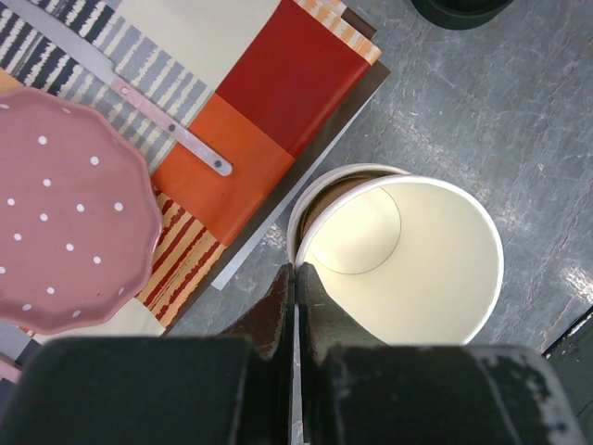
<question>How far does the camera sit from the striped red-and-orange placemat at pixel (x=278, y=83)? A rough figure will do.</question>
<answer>29cm</answer>
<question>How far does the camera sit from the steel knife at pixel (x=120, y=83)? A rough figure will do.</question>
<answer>29cm</answer>
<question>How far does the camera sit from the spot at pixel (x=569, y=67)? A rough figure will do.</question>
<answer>29cm</answer>
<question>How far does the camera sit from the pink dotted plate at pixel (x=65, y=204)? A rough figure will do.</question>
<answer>30cm</answer>
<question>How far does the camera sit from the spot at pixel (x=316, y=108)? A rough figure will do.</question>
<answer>29cm</answer>
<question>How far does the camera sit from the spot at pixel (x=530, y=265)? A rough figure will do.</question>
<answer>31cm</answer>
